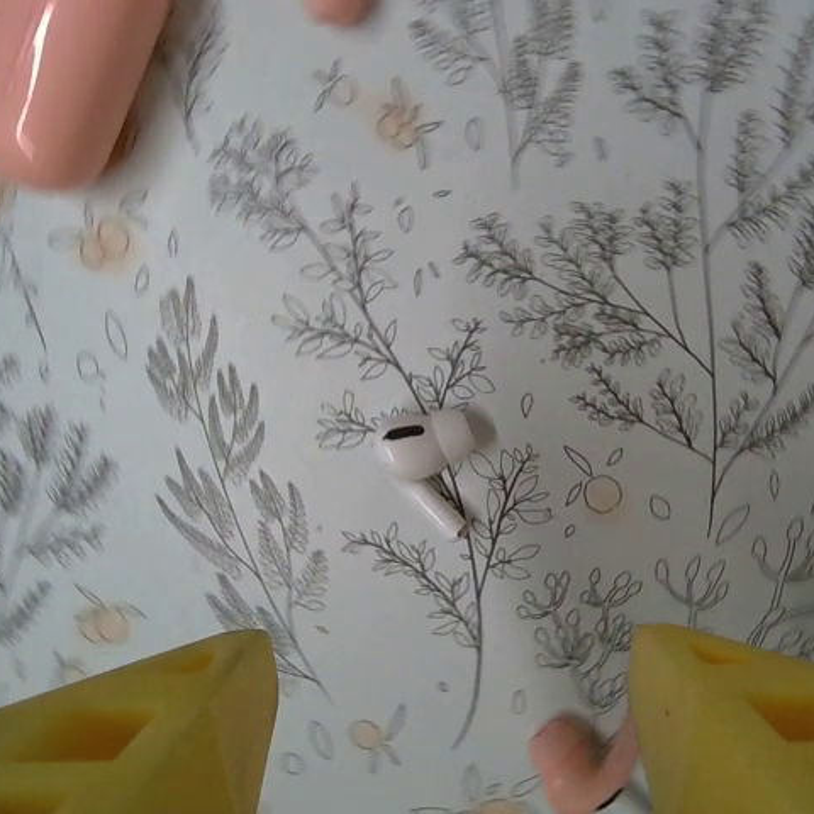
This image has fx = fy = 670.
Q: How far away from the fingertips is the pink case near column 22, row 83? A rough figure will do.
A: roughly 14 centimeters
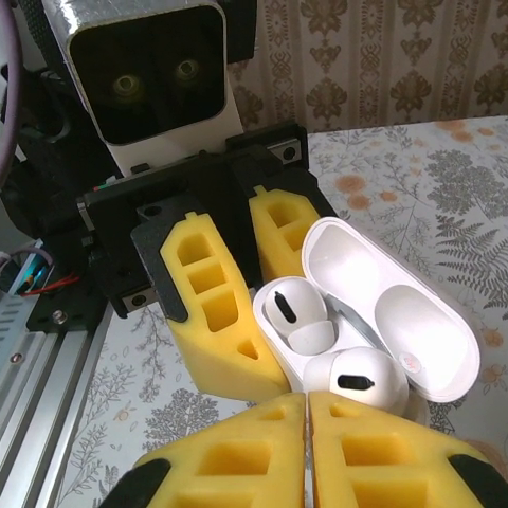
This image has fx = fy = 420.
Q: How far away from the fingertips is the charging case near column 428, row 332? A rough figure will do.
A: roughly 3 centimeters
